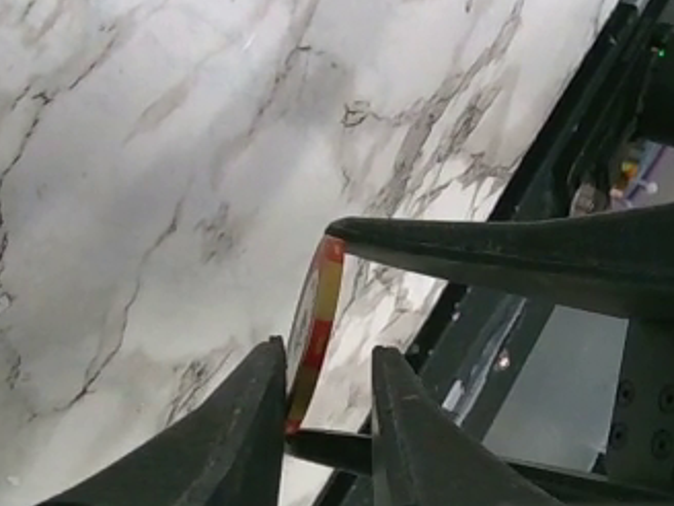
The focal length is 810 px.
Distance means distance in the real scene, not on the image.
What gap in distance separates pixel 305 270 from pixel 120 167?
86 millimetres

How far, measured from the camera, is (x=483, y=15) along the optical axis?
0.951 ft

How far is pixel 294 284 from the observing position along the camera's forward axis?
0.818 ft

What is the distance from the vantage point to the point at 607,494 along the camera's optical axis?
14.1cm

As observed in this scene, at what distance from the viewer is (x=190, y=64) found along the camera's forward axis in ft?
0.600

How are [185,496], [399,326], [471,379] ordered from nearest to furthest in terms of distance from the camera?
[185,496]
[399,326]
[471,379]

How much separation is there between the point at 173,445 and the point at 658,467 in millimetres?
119

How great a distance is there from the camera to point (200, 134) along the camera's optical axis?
19.3 cm

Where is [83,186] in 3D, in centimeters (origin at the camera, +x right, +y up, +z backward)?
(-5.3, 1.4, -17.0)

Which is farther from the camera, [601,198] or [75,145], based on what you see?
[601,198]

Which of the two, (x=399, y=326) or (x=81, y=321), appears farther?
(x=399, y=326)

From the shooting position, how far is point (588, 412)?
0.661 metres

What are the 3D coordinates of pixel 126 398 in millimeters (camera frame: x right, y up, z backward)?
(-53, -36, -203)

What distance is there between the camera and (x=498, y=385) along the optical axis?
0.446 meters

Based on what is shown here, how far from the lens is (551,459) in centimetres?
61.0

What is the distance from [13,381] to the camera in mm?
172

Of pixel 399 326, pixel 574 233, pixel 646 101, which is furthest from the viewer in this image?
pixel 646 101

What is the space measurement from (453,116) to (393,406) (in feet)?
0.671

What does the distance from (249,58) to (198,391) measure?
0.093m

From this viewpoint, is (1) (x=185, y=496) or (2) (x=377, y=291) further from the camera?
(2) (x=377, y=291)

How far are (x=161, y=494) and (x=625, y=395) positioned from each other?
0.138 metres

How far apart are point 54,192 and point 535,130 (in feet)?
0.841

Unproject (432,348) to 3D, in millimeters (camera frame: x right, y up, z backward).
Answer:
(44, -44, -365)
